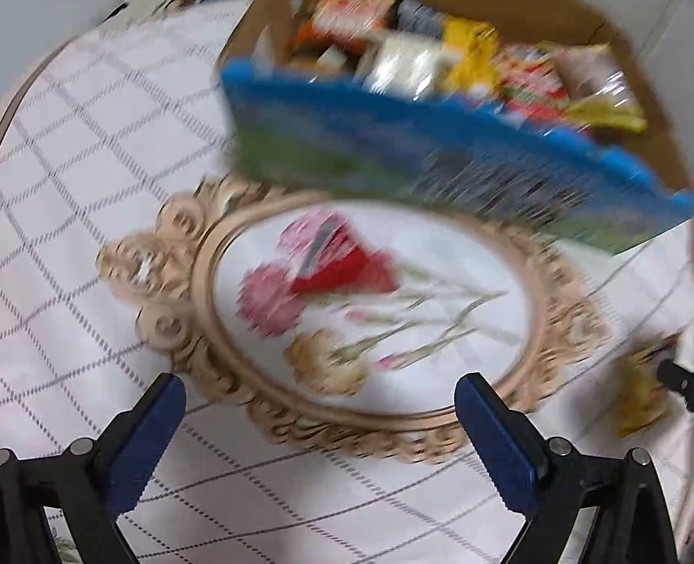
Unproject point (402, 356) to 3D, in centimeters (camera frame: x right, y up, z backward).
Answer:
(3.5, -4.7, -20.4)

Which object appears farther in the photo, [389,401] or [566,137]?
[389,401]

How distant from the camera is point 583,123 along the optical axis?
21.7 cm

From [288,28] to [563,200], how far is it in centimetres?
23.6

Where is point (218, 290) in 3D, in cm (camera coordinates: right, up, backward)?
(-8.1, -0.6, -20.1)

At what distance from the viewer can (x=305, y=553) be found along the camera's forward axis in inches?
7.21

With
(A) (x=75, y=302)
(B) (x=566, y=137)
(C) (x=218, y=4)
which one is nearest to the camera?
(B) (x=566, y=137)

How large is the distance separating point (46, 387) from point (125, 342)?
9.2 cm

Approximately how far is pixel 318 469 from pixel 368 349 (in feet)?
0.29

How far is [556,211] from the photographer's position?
19.0cm

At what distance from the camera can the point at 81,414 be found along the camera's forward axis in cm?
17.4

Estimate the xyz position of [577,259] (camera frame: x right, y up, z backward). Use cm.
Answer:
(18.4, 1.7, -21.8)

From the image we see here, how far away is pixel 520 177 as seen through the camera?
165 mm

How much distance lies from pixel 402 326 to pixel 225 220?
132 mm

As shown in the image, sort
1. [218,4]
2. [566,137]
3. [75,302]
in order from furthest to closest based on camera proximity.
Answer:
[218,4] → [75,302] → [566,137]

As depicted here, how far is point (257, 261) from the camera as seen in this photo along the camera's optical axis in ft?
0.67

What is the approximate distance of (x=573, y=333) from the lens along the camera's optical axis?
210 mm

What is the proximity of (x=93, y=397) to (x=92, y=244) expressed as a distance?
11.3 centimetres

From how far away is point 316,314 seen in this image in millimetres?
204

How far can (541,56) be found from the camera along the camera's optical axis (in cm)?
22.8

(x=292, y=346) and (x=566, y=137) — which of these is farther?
(x=292, y=346)

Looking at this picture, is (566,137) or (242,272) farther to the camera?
(242,272)

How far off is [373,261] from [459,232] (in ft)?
0.21
